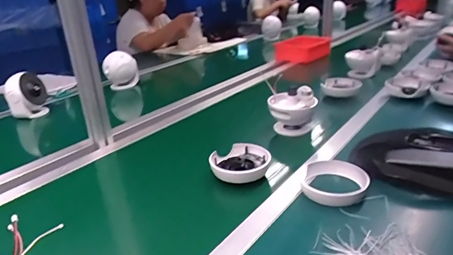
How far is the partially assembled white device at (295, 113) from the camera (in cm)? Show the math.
Endpoints: (266, 101), (318, 101)
True size ≈ 13.0 cm
Size in pixels = 318 − 266 = 52 px
Focal length ≈ 350 px
Distance = focal length × true size ÷ size in pixels = 350 × 13.0 ÷ 52 = 87.5 cm
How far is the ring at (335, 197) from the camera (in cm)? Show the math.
Endpoints: (300, 183), (369, 182)
True size ≈ 12.3 cm
Size in pixels = √((369 − 300)² + (183 − 182)²) = 69 px
Distance = focal length × true size ÷ size in pixels = 350 × 12.3 ÷ 69 = 62.4 cm
